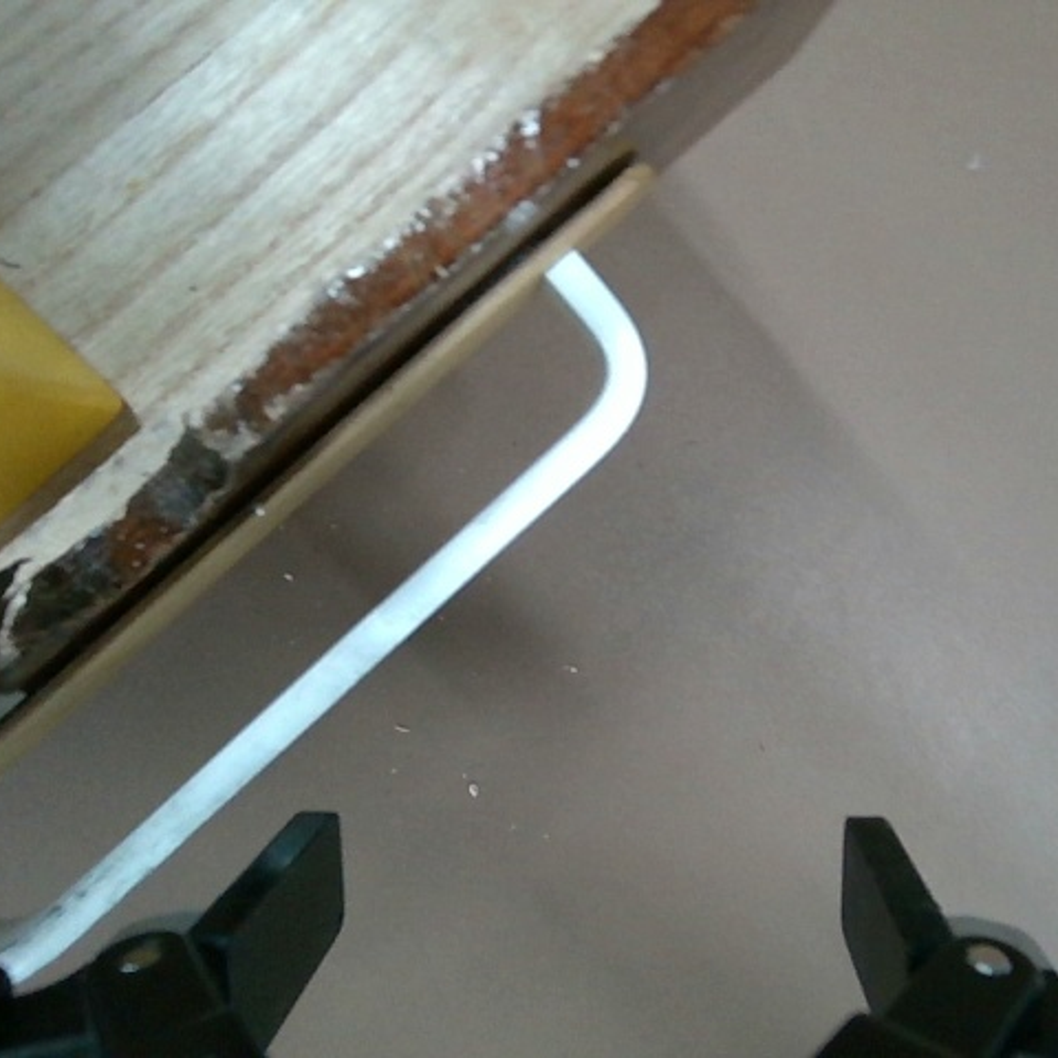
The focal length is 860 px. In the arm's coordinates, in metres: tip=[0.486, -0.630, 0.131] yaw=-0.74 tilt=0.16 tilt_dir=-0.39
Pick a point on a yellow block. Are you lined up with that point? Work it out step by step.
Yellow block: pixel (1, 422)
Spot straight below the gripper: (557, 702)
Gap right in the image ~ -0.099 m
Gap up in the image ~ 0.085 m
Image right, in the arm's axes = (cos(yaw), sin(yaw)) = (cos(-0.74), sin(-0.74)) = (0.738, -0.674)
Image up, in the arm's axes = (-sin(yaw), cos(yaw)) = (0.674, 0.738)
Move = gap right * image right + gap up * image up = -0.099 * (0.738, -0.674) + 0.085 * (0.674, 0.738) = (-0.016, 0.129) m
Goal = tip + move = (0.486, -0.630) + (-0.016, 0.129) = (0.470, -0.501) m
Length of the move = sqrt((-0.016)**2 + 0.129**2) = 0.130 m
Lined up (within 0.02 m)? 0.130 >= 0.02, so no
